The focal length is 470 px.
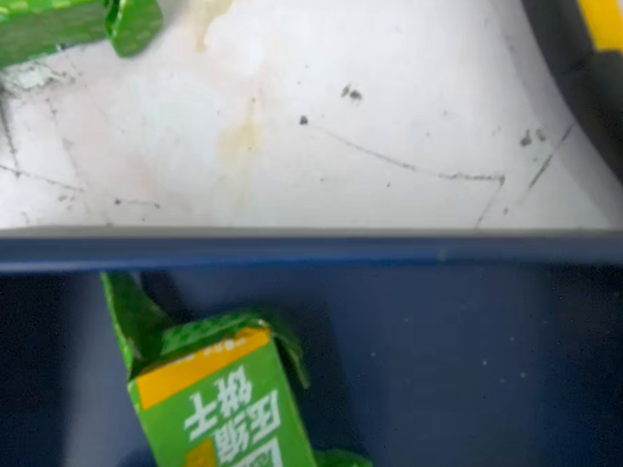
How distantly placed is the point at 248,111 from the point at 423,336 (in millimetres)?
69

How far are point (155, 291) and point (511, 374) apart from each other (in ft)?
0.306

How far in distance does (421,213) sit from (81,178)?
86 millimetres

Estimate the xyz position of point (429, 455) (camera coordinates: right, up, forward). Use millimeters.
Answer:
(30, -54, 123)

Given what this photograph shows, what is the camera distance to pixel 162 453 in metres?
0.093

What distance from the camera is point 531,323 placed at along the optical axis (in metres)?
0.125

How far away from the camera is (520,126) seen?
4.93 inches

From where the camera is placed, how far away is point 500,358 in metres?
0.124

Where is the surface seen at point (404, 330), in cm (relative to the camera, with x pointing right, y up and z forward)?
(2.3, -2.3, 12.1)

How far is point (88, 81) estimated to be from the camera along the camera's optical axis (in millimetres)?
111

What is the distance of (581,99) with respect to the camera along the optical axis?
0.117 meters

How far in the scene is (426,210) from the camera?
0.123 m

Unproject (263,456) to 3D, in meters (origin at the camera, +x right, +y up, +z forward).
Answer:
(-0.011, -0.045, 0.099)

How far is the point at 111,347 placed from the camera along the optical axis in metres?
0.111

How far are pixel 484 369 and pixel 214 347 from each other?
0.071 meters

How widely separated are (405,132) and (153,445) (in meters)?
0.090

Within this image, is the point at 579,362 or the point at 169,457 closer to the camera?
the point at 169,457

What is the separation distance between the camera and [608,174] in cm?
12.9

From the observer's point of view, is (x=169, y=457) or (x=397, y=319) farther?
(x=397, y=319)

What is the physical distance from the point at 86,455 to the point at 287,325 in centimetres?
5.9
